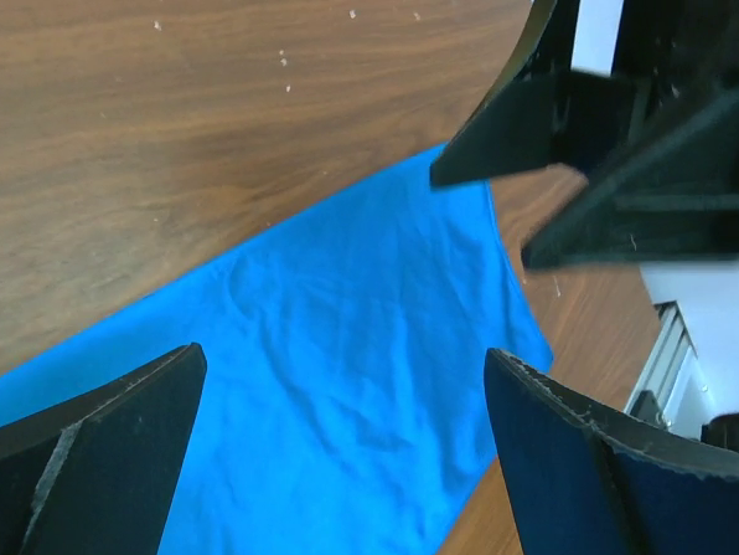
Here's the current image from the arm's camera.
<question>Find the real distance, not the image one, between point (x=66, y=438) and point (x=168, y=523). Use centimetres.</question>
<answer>17.4 centimeters</answer>
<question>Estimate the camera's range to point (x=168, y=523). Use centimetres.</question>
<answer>22.4 centimeters</answer>
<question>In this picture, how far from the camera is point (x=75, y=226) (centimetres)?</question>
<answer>22.4 centimeters</answer>
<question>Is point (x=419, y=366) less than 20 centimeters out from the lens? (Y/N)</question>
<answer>N</answer>
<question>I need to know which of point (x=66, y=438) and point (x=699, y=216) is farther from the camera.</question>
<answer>point (x=699, y=216)</answer>
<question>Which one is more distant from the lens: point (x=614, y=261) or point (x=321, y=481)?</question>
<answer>point (x=321, y=481)</answer>
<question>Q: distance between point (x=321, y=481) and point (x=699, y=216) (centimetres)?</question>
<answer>23.0 centimeters</answer>
